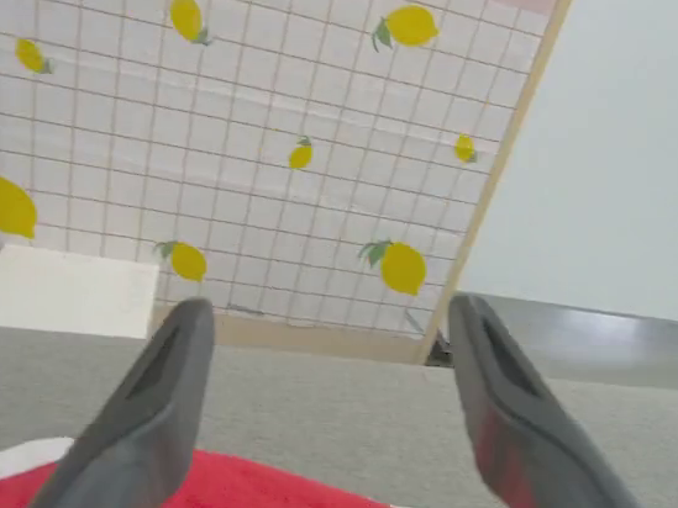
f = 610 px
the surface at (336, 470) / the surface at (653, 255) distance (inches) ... 44.9
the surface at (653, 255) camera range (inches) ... 49.8
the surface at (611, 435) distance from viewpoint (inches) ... 17.3
